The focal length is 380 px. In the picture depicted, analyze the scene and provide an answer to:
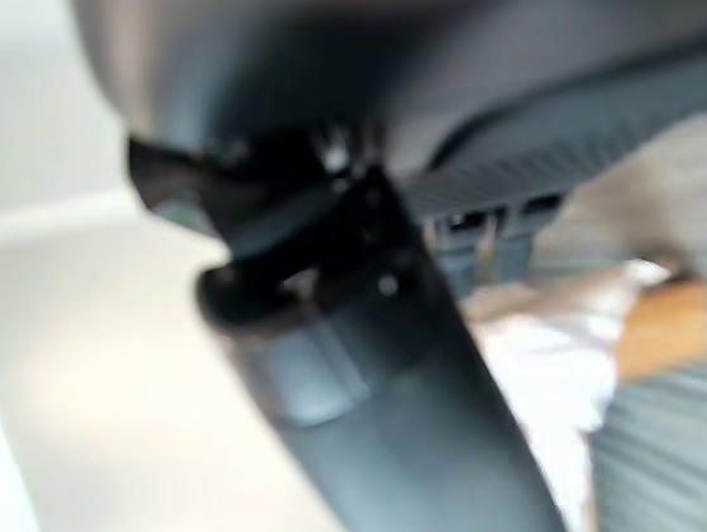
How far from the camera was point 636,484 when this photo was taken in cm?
94.5

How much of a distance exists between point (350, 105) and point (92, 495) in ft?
6.371

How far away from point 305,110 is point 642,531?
1374mm

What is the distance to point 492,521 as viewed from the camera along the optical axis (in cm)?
6.4

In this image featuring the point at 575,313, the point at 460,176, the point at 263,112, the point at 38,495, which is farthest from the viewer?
the point at 38,495

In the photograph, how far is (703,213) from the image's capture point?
28.43 inches

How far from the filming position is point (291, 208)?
59 mm

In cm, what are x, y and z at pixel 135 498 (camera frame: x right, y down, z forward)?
(-85.4, 91.1, 147.5)

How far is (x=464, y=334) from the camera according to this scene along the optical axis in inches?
2.40

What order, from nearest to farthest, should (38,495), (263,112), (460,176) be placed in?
(263,112) < (460,176) < (38,495)

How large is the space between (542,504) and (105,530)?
1950 mm

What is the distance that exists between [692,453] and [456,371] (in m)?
1.100

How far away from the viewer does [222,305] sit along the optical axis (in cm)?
5.7

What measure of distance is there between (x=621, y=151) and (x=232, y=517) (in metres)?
1.877

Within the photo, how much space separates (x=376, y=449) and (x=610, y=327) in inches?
29.20

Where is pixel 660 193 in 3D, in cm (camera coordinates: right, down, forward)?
(64.2, -15.0, 80.2)

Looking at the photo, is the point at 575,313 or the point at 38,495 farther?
the point at 38,495

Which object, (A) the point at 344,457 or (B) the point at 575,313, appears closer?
(A) the point at 344,457

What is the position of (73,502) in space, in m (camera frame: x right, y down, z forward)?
(-1.068, 0.900, 1.433)

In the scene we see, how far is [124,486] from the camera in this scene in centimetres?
147.6

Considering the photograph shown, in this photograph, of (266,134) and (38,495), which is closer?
(266,134)

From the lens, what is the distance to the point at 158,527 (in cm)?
147.3

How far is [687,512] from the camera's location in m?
0.814
